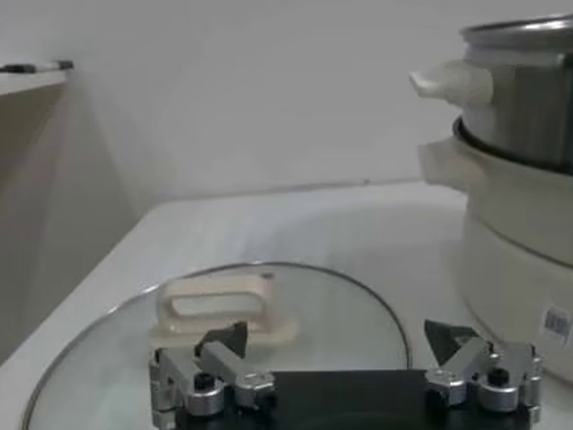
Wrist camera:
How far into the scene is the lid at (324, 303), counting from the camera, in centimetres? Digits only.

40.0

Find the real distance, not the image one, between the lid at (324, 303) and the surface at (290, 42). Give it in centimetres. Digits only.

38.7

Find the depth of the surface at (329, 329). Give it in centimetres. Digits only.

36.5

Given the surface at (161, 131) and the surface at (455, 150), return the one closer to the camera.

surface at (455, 150)

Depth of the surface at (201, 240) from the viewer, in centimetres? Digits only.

57.4

